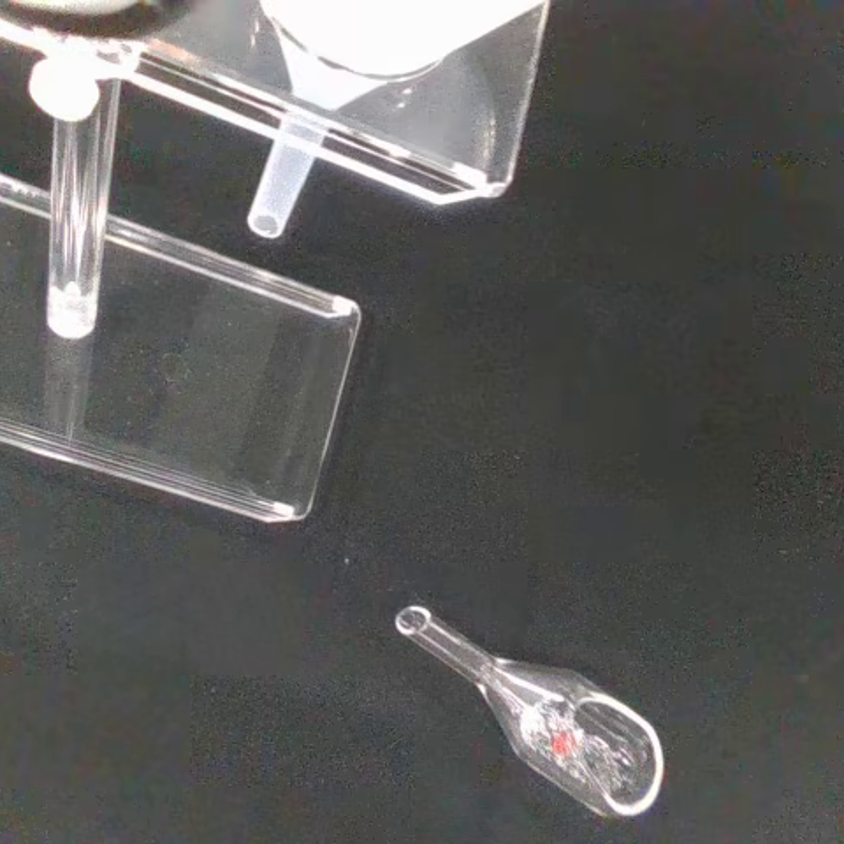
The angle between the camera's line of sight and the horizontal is 59 deg.
